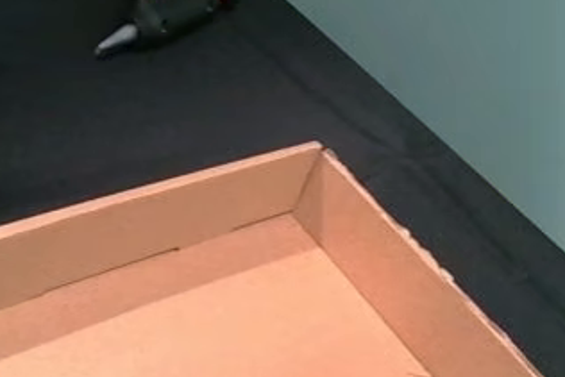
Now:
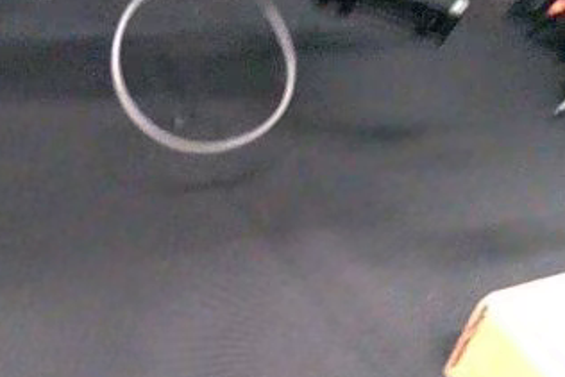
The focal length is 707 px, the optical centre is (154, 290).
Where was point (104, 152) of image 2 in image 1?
out of view
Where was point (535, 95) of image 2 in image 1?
[87, 36]
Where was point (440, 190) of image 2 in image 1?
out of view
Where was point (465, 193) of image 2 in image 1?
out of view
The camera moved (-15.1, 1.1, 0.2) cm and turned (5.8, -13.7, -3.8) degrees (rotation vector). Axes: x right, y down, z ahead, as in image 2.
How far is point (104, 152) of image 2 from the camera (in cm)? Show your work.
In image 1: out of view, so can't triangulate
Depth by eye ≈ 33.5 cm
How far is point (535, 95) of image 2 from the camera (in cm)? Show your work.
In image 1: (87, 36)
Lens distortion: small
Corrected for the turn = (87, 36) rotated by (-5.8, 13.7, 3.8) degrees = (271, 114)
Disparity in x = 271 - 535 = -264 px
Pixels from centre = 271 - 154 = 117 px
Depth = (focal length · move right - pixels from centre · move ahead) / disparity = (707 · (-15.1) - 117 · 0.2) / (-264) = (-10675.7 - 23.4) / (-264) = -10699.1 / (-264) = 40.5 cm
